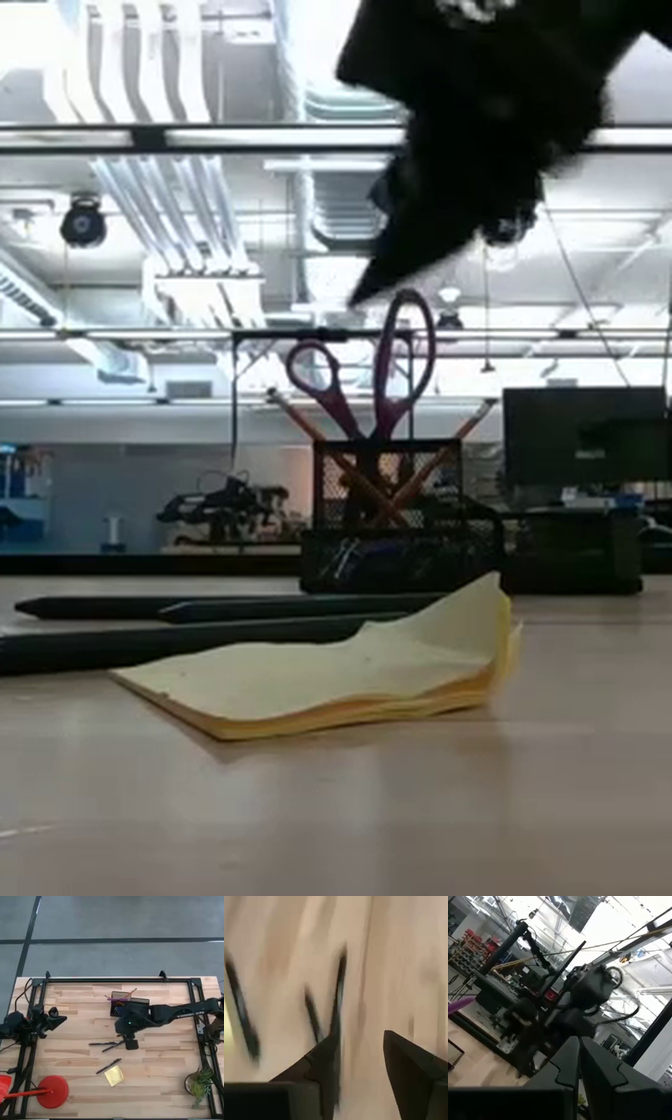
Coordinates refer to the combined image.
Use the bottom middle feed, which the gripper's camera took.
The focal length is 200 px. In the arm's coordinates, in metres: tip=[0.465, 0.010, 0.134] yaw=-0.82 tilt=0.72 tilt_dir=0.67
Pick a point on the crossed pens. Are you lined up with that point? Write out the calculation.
Crossed pens: at (337, 995)
Spot straight below the gripper: (346, 1065)
Gap right in the image ≈ -0.013 m
Gap up in the image ≈ 0.090 m
Image right, in the arm's axes = (cos(yaw), sin(yaw)) = (cos(-0.82), sin(-0.82)) = (0.682, -0.731)
Image up, in the arm's axes = (-sin(yaw), cos(yaw)) = (0.731, 0.682)
Move = gap right * image right + gap up * image up = -0.013 * (0.682, -0.731) + 0.090 * (0.731, 0.682) = (0.057, 0.071) m
Goal = tip + move = (0.465, 0.010) + (0.057, 0.071) = (0.522, 0.081) m
Length of the move = sqrt(0.057^2 + 0.071^2) = 0.091 m
Lined up (within 0.02 m)? 0.091 >= 0.02, so no
